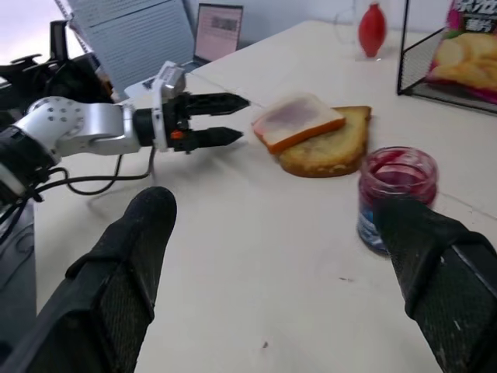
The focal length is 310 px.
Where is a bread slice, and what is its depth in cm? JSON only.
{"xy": [299, 118], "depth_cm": 41.0}
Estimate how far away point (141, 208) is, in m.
0.086
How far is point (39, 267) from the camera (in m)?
0.342
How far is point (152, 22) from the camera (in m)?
1.403
